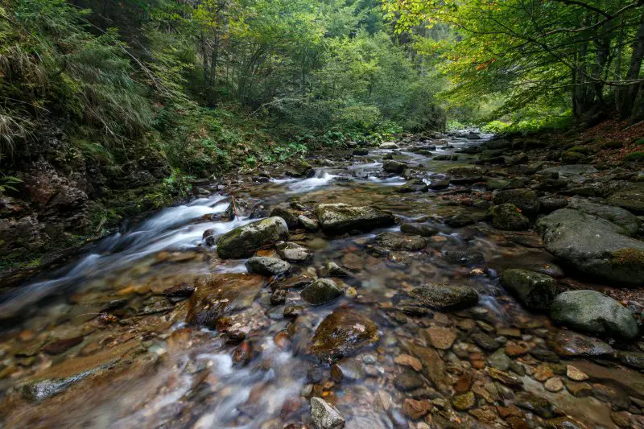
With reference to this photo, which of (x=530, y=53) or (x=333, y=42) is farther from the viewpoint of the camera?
(x=333, y=42)

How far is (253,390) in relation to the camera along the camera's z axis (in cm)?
199

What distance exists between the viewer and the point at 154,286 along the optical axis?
3350 millimetres

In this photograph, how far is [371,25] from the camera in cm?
3325

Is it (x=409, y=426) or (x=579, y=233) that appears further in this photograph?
(x=579, y=233)

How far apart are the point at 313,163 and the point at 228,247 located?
7725 mm

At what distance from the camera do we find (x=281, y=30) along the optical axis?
1059 centimetres

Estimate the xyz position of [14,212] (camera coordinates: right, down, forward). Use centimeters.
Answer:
(-415, -2, 354)

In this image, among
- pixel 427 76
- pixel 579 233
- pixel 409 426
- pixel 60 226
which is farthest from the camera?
pixel 427 76

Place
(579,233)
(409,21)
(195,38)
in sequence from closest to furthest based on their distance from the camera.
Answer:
(579,233) → (409,21) → (195,38)

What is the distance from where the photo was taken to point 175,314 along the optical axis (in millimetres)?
2818

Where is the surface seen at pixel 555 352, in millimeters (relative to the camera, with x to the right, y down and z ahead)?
(1833, 1085, 2055)

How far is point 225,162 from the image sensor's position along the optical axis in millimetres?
9016

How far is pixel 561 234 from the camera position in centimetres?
320

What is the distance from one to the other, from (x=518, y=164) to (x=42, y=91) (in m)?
11.8

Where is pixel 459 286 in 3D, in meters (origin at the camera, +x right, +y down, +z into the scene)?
(1.47, 0.78, 2.81)

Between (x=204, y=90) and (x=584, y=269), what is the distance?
44.5 feet

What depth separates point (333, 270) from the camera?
3.38 metres

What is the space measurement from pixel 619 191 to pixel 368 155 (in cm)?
958

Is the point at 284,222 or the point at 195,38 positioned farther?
the point at 195,38

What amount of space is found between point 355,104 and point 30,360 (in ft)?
50.6

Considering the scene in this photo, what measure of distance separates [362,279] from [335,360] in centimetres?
122

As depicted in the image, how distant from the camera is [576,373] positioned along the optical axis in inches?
73.7
